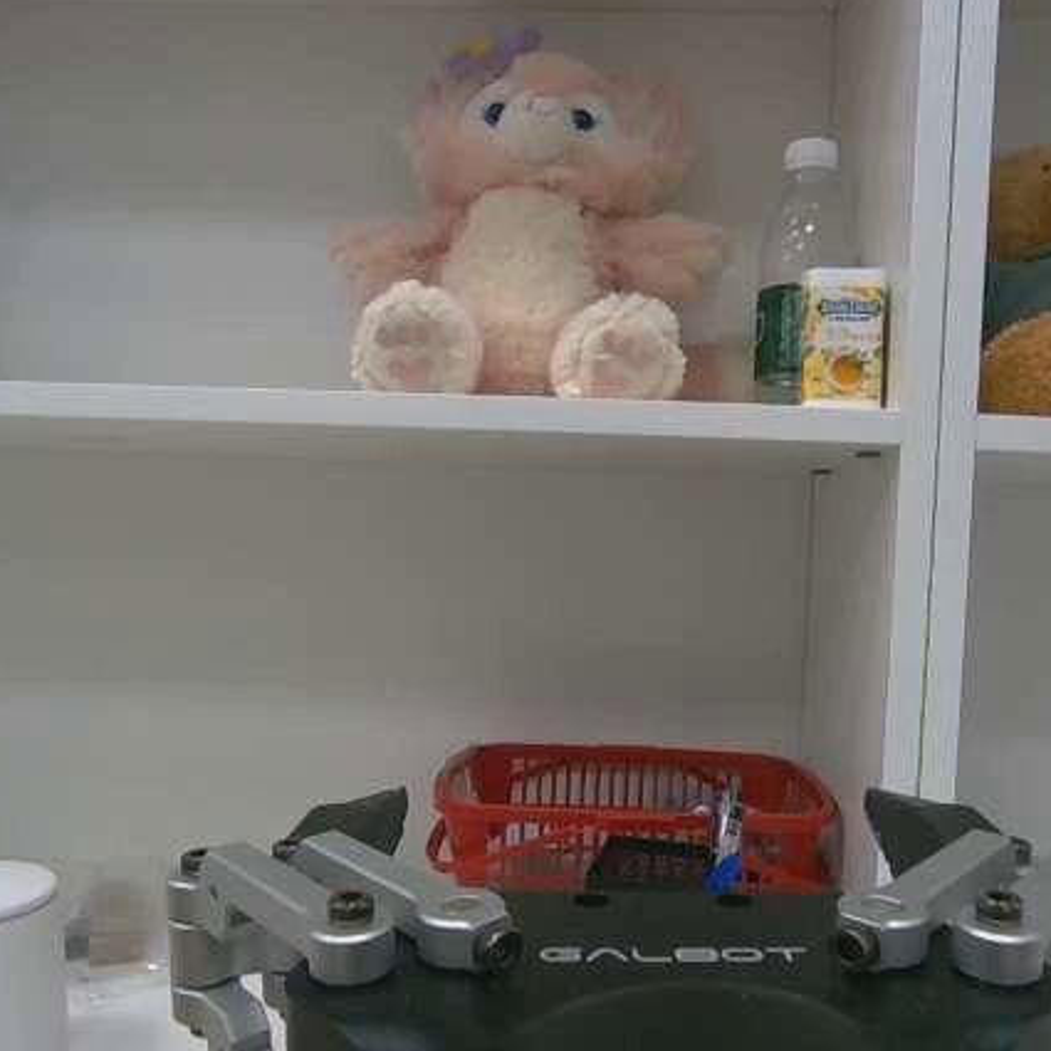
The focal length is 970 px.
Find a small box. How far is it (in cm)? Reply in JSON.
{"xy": [846, 300], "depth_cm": 52.3}
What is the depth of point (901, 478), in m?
0.50
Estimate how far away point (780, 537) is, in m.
0.74
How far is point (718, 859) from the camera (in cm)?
51.0
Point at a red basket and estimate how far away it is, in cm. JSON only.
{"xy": [530, 812], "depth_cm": 56.2}
